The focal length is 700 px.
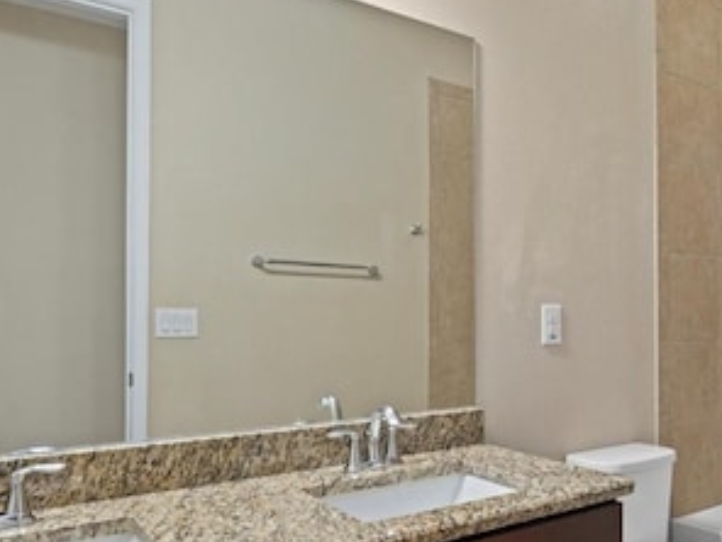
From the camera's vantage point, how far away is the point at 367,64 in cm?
184

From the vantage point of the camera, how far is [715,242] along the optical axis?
2.52 m

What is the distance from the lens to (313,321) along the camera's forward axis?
5.60ft

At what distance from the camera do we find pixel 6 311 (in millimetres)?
1390

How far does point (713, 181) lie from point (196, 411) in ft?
6.77

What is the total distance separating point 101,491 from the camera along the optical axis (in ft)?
4.55

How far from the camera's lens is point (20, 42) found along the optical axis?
1454 millimetres

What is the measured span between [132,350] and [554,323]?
120 cm

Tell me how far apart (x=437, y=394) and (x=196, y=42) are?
1011 mm

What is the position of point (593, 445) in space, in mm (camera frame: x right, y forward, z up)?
(754, 2135, -563)

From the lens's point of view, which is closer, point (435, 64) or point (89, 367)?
point (89, 367)

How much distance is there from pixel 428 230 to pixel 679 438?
128cm

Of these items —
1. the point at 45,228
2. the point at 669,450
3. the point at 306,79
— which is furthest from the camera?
the point at 669,450

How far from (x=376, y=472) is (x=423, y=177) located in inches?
31.2

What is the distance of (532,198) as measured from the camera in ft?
6.81

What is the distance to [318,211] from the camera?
1.74m

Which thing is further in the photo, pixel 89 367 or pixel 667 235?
pixel 667 235

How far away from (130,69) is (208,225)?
341mm

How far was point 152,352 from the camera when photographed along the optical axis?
1.51 m

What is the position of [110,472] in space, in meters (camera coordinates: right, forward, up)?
(-0.47, 1.40, -0.39)

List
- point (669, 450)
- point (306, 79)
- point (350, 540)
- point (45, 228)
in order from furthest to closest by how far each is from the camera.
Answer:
1. point (669, 450)
2. point (306, 79)
3. point (45, 228)
4. point (350, 540)

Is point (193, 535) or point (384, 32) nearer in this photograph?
point (193, 535)

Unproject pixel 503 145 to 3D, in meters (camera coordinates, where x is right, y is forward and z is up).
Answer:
(0.42, 2.04, 0.36)
